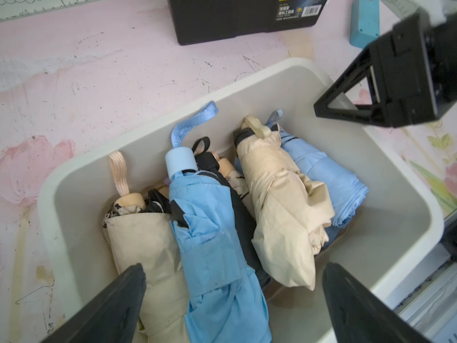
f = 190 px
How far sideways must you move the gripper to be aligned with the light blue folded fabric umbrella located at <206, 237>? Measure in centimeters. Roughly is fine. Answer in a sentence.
Relative to the jaws, the side-to-side position of the light blue folded fabric umbrella located at <206, 237> is 2 cm left.
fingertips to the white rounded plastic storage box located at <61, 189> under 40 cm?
yes
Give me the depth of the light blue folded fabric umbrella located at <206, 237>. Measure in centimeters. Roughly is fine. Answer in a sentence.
The z-distance from the camera to the light blue folded fabric umbrella located at <206, 237> is 15 cm.
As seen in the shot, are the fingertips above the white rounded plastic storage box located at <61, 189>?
No.
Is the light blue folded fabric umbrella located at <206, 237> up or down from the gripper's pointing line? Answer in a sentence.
For pointing at the light blue folded fabric umbrella located at <206, 237>, the required vertical shift in the gripper's own frame is down.
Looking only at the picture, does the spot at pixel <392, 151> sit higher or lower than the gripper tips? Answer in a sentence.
The spot at pixel <392, 151> is higher in the picture.
